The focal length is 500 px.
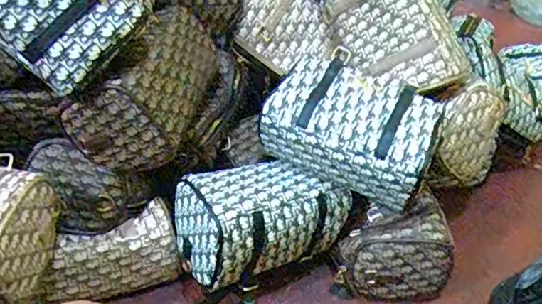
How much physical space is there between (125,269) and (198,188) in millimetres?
167

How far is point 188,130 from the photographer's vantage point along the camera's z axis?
0.687 metres

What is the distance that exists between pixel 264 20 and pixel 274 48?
4.8cm

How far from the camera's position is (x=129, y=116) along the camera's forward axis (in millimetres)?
611

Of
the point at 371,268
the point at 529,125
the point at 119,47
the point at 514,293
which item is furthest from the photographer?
the point at 529,125

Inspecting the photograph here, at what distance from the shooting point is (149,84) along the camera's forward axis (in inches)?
23.87

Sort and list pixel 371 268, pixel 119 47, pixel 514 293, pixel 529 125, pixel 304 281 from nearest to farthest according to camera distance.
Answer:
pixel 514 293 < pixel 119 47 < pixel 371 268 < pixel 304 281 < pixel 529 125

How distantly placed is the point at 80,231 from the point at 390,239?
1.412 feet

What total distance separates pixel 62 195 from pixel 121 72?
0.721 ft

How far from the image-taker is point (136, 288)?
719mm

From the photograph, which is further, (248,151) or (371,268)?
(248,151)

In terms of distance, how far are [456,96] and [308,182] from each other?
0.256m

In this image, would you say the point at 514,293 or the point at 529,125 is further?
the point at 529,125

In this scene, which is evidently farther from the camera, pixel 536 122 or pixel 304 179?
pixel 536 122

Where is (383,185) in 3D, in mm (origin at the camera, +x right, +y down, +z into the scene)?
(143, 43, 638)

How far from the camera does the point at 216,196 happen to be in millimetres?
623

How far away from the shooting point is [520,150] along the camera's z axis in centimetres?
94.4

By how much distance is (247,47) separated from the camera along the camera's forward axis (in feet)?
2.701

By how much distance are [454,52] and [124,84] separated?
1.485ft

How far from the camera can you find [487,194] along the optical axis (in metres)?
0.903

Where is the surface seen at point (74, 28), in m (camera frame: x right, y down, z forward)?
(-0.217, -0.136, 0.551)

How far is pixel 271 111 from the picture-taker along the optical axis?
0.672m

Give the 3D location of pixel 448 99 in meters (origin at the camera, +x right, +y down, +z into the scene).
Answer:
(0.264, -0.079, 0.745)
